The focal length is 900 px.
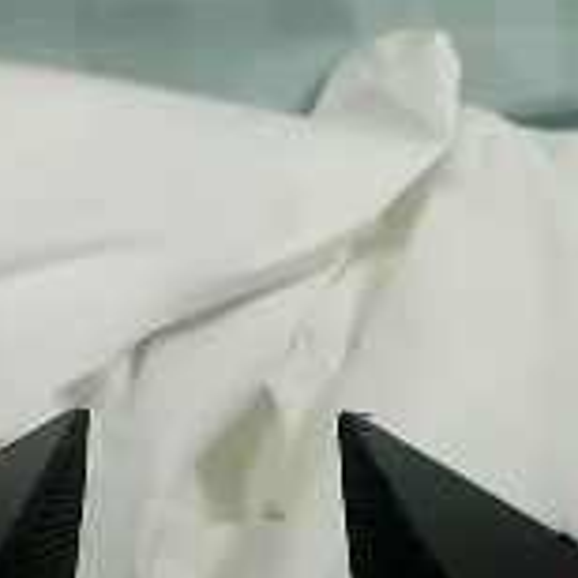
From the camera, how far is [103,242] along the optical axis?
0.319 meters

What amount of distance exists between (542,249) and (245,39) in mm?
185

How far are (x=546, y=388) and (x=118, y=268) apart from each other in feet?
0.779

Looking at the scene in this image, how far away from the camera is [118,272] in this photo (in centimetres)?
32.3

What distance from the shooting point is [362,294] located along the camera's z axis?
39.5cm

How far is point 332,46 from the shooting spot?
367 mm

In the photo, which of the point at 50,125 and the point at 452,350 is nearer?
the point at 50,125

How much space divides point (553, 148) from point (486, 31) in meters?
0.069

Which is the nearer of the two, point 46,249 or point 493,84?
point 46,249

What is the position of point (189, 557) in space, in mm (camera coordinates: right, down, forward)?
(-40, 110, 365)

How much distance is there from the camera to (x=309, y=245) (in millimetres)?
362

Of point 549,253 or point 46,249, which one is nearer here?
point 46,249

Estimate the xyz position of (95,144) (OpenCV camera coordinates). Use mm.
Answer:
(-68, -51, 317)

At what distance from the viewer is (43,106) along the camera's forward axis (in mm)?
306

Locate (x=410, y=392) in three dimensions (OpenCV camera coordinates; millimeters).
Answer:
(54, 46, 406)

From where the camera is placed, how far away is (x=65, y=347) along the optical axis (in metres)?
0.315

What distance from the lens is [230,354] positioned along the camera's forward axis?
359mm

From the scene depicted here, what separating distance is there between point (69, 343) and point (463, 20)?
0.734 ft

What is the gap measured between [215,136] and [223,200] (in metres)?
0.024

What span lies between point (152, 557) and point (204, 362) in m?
0.081

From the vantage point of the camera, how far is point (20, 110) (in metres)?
0.301
